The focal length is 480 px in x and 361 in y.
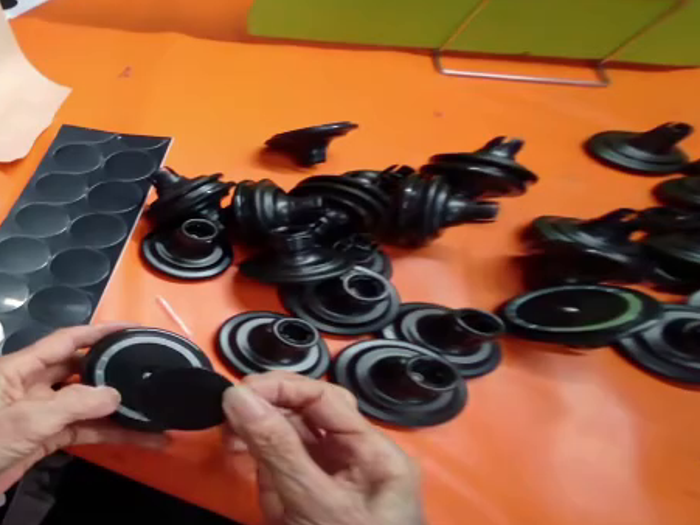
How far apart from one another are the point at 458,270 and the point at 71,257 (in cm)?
27.7

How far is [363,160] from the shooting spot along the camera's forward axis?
0.534m

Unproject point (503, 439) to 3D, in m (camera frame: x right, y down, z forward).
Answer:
(0.075, 0.131, 0.382)

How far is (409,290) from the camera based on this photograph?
44.4 centimetres

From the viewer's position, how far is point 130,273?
13.70 inches

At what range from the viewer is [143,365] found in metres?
0.244

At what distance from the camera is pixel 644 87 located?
730mm

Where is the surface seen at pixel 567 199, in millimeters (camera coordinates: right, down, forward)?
(152, -68, 600)

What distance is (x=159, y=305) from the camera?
342 mm

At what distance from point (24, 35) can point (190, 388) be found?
0.577 metres

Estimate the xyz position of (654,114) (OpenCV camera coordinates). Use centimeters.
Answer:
(22.7, -17.3, 69.3)

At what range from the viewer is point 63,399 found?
0.190 m

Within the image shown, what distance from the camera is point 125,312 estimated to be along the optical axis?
326 millimetres

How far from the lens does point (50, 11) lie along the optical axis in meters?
0.553
